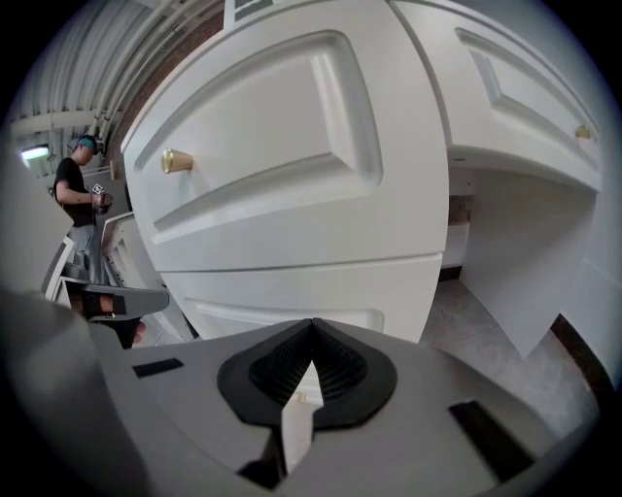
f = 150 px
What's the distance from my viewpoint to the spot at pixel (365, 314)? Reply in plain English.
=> It's about 12.4 cm away.
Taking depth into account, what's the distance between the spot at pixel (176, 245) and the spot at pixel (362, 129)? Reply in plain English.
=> Around 21.4 cm, point to point.
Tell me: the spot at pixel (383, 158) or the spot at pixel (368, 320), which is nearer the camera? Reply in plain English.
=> The spot at pixel (383, 158), I think.
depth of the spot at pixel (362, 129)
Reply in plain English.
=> Its depth is about 6.9 cm.
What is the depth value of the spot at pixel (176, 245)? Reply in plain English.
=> Maybe 13.7 cm.
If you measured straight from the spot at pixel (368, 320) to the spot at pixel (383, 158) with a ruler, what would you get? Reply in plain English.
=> Looks like 14.1 cm.
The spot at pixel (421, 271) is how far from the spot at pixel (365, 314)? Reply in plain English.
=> Around 6.2 cm, point to point.
